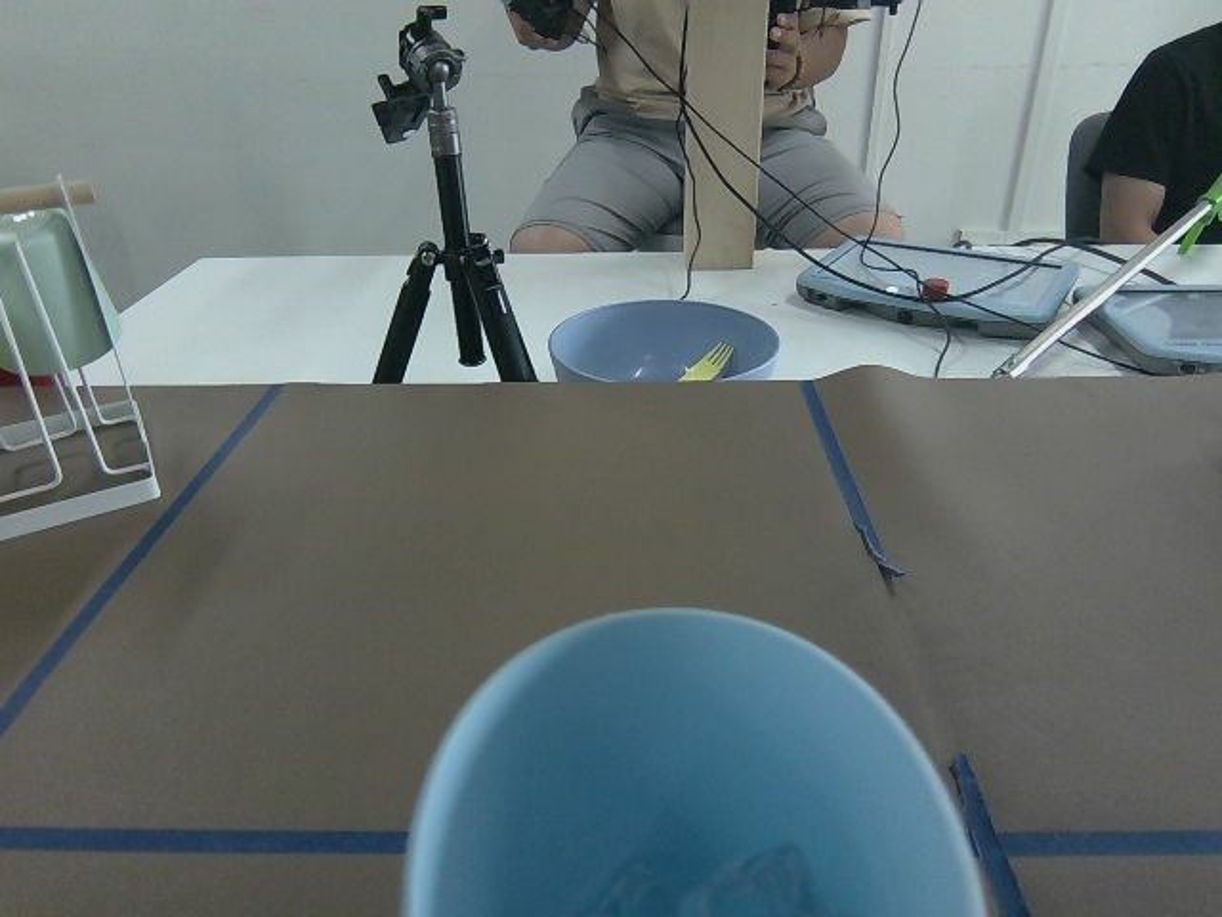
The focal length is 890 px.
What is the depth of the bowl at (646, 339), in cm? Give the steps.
Actual size ≈ 19.4 cm
Edges: (548, 341), (778, 341)
Apparent size = 778 − 548 = 230 px
Depth = focal length × actual size / apparent size = 890 × 19.4 / 230 = 75.1 cm
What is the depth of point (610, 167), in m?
1.445
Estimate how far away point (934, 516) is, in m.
0.499
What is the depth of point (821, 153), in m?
1.444
